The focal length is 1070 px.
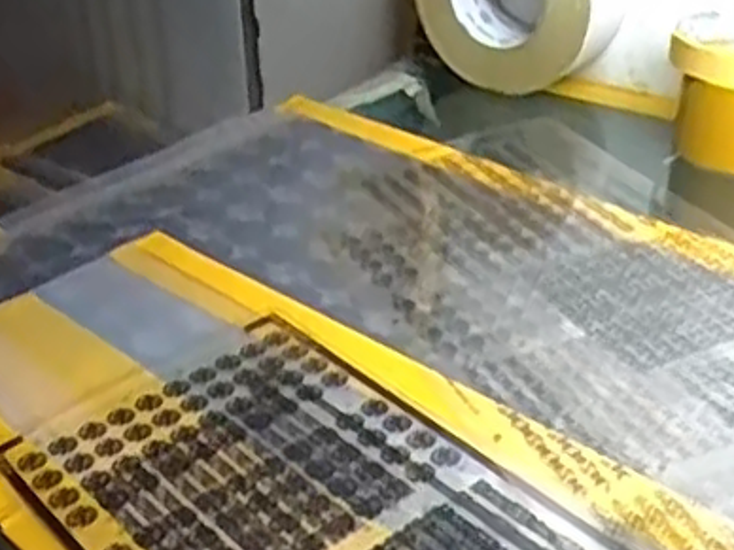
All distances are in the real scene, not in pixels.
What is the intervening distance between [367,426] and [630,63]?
0.43 m

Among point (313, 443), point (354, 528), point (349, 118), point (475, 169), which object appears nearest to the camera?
point (354, 528)

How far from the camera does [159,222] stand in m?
0.63

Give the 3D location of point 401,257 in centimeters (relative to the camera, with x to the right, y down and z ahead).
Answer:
(1.9, -0.9, 58.8)

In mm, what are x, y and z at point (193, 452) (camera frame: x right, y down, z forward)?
(-73, 75, 450)

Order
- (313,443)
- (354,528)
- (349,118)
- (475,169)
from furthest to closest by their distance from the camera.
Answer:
(349,118)
(475,169)
(313,443)
(354,528)

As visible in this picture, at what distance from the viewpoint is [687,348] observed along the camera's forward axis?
0.51 meters

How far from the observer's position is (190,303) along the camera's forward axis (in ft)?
1.77

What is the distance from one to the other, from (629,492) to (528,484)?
3.8 centimetres

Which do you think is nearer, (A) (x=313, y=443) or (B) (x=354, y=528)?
(B) (x=354, y=528)

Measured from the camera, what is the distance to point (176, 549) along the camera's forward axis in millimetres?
402

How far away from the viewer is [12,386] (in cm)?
49.3

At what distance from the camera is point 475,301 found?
0.55 metres

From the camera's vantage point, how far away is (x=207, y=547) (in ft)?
1.32

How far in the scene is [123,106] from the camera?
1306 millimetres

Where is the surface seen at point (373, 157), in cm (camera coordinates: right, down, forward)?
(0.4, -7.6, 68.9)

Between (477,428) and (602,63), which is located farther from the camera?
(602,63)

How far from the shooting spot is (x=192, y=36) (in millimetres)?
1251

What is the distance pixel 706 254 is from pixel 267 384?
0.25 metres

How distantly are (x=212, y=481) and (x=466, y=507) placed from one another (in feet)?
0.34

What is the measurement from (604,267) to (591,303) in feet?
0.12

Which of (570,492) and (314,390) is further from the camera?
(314,390)

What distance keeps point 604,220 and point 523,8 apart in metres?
0.27
